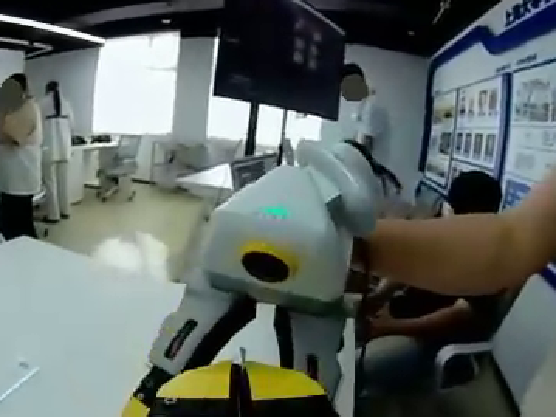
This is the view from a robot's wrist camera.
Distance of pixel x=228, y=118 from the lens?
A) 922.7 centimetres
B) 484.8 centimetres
B
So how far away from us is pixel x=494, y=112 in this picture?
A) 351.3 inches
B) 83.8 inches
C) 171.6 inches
B
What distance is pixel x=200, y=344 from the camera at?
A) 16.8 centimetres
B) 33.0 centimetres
A
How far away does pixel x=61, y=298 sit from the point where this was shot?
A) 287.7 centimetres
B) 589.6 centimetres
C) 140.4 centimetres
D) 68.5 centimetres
D
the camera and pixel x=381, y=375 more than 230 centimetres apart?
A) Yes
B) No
B
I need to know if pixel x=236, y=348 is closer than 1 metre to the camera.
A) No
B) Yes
B
